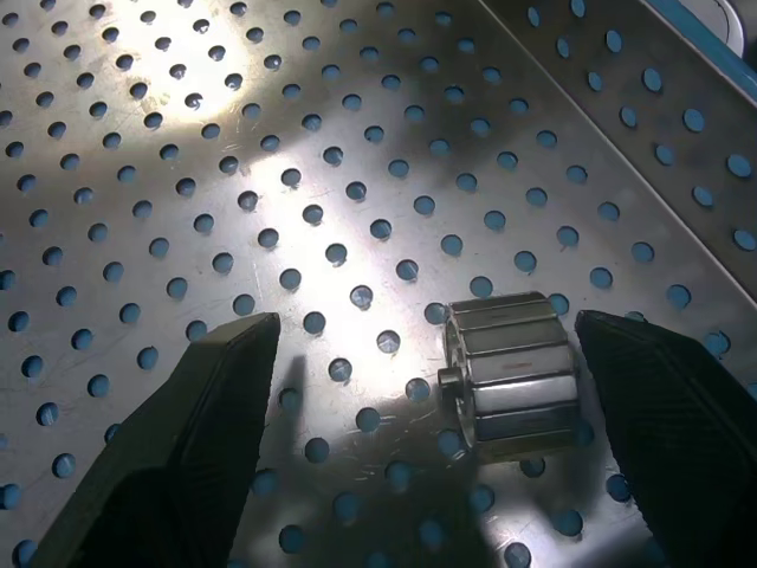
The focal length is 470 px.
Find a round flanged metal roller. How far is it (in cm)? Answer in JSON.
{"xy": [509, 385], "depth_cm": 9.3}
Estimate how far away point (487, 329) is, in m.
0.102
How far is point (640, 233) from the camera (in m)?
0.131
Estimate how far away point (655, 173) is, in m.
0.132
